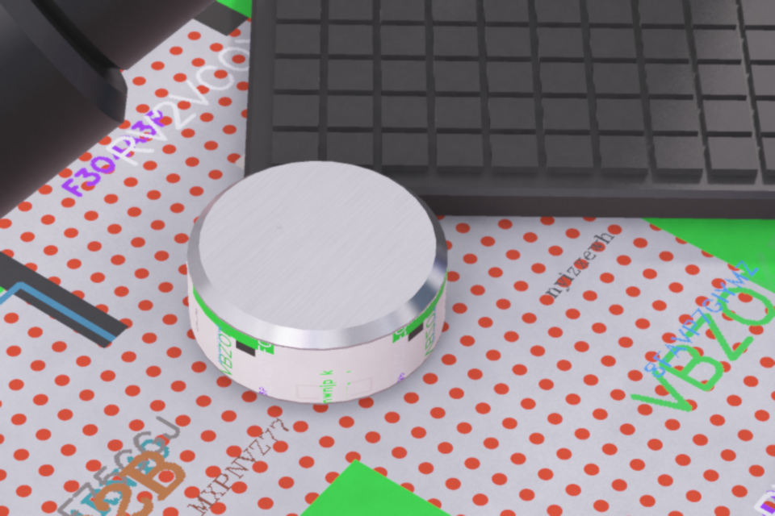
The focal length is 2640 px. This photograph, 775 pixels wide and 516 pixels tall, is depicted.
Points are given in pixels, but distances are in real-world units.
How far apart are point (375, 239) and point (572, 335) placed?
76 millimetres

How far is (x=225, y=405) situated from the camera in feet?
2.804

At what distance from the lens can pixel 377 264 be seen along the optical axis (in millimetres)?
852

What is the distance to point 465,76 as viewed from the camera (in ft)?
3.092

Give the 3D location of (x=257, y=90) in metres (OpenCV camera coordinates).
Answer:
(-0.046, -0.060, 0.939)

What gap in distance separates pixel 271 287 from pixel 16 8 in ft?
1.110

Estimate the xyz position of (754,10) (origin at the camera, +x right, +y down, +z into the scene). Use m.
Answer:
(0.135, -0.091, 0.971)

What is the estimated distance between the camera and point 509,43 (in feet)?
3.135

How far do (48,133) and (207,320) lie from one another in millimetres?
324

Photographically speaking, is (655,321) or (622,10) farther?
(622,10)

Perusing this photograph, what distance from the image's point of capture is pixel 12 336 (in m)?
0.874

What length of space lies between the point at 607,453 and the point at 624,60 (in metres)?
0.172

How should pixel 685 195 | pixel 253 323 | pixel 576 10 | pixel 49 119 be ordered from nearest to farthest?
pixel 49 119 → pixel 253 323 → pixel 685 195 → pixel 576 10

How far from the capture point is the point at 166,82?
0.962 metres

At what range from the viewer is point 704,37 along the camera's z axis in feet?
3.150

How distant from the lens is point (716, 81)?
944 mm

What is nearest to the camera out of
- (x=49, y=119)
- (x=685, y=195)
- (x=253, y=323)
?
(x=49, y=119)

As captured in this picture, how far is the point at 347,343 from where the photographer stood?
0.832m

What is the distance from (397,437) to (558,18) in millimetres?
196

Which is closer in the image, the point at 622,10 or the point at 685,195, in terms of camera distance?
the point at 685,195

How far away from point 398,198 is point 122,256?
0.100m

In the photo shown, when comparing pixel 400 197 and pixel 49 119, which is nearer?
pixel 49 119

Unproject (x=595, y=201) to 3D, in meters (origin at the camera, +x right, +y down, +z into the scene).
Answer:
(0.072, -0.019, 0.910)
